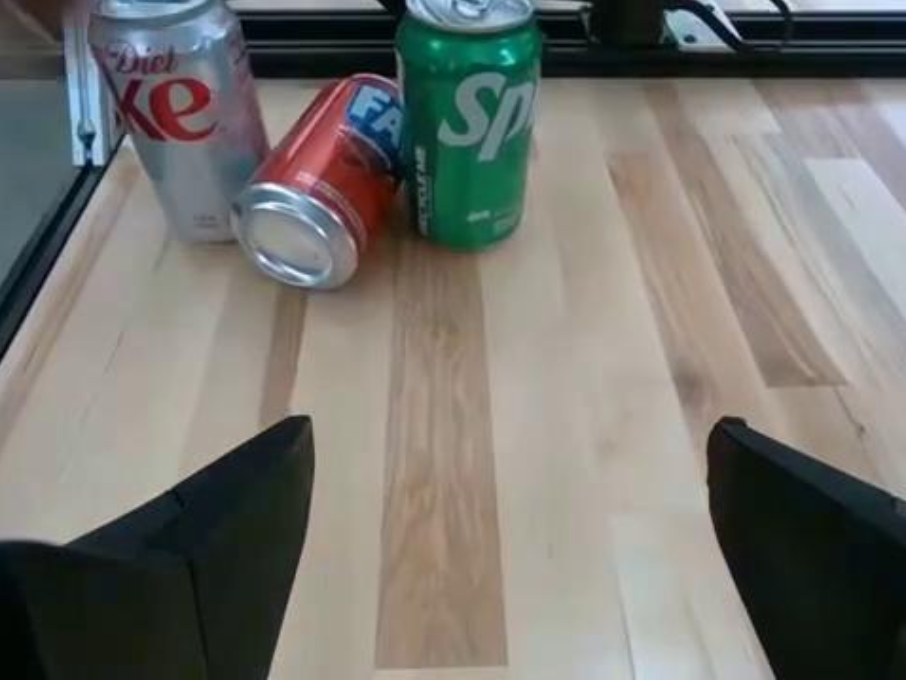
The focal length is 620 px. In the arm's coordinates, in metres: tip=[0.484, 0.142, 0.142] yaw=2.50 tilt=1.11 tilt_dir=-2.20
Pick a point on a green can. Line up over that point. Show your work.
Green can: pixel (471, 42)
Where the gripper would land: (498, 667)
Error right in the picture ~ -0.006 m
Error up in the picture ~ 0.203 m
Picture right, in the arm's axes = (cos(yaw), sin(yaw)) = (cos(2.50), sin(2.50)) = (-0.801, 0.598)
Picture up, in the arm's axes = (-sin(yaw), cos(yaw)) = (-0.598, -0.801)
Move = error right * picture right + error up * picture up = -0.006 * (-0.801, 0.598) + 0.203 * (-0.598, -0.801) = (-0.117, -0.166) m
Target = tip + move = (0.484, 0.142) + (-0.117, -0.166) = (0.367, -0.024) m
Distance to move = sqrt((-0.117)**2 + (-0.166)**2) = 0.203 m
Lined up to begin with (within 0.02 m)? 0.203 >= 0.02, so no
